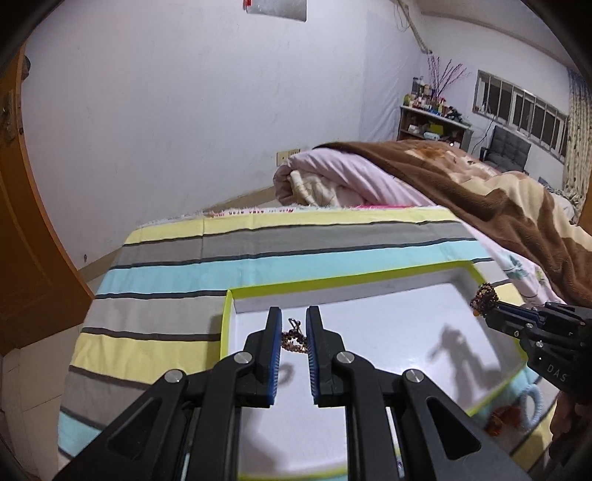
Question: Can you tell if the point at (205, 163) is more than 140 cm away from the camera? (yes/no)
Answer: no

Question: How far does the camera sit from the point at (152, 114)? Use a full sentence.
Answer: In camera coordinates, the point at (152, 114) has a depth of 72.6 cm.

Question: Compare the depth of the point at (212, 361) and the point at (329, 280); which is closer to the camera? Use a full sentence.
Answer: In the comparison between the point at (212, 361) and the point at (329, 280), the closer to the camera is the point at (212, 361).

Question: Tell me which of the point at (291, 298) and the point at (222, 126) is more distant from the lens. Use a full sentence.
Answer: For the point at (291, 298) versus the point at (222, 126), the deeper object is the point at (222, 126).

Question: Tell me the distance from the viewpoint to the point at (318, 440). Use a full sentence.
Answer: The estimated depth of the point at (318, 440) from the camera is 11.9 cm.

